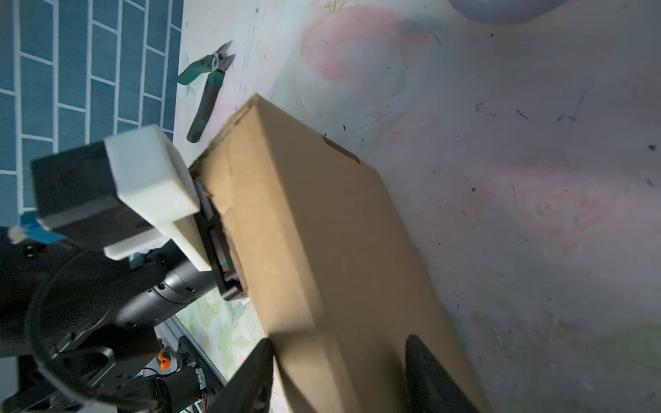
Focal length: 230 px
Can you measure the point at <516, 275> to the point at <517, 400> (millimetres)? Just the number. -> 91
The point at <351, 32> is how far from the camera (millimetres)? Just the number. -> 263
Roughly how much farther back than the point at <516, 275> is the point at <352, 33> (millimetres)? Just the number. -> 80
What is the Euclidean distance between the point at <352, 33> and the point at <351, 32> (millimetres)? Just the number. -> 3
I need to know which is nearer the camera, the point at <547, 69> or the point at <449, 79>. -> point at <547, 69>
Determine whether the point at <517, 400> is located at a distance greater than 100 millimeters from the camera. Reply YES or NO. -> YES
